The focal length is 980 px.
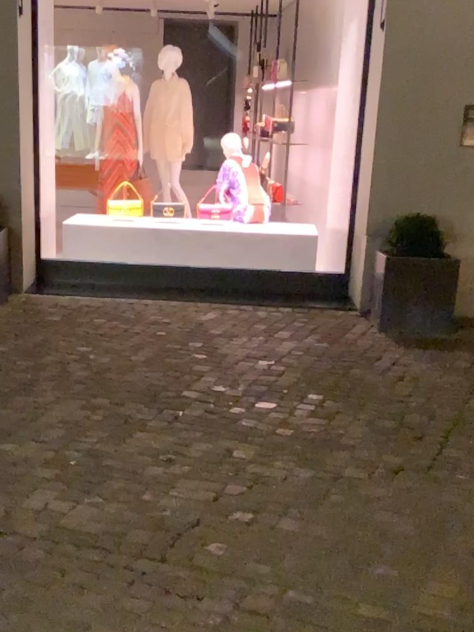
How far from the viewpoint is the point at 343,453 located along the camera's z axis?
4.22 meters

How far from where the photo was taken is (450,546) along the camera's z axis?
3.35 meters

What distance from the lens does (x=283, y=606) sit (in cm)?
287

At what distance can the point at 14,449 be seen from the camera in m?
4.12

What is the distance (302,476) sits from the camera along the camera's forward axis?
3.95m

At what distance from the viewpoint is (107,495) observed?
3666mm

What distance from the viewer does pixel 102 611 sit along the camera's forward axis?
2.77m

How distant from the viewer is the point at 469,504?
12.2ft

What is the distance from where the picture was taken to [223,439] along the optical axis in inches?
171
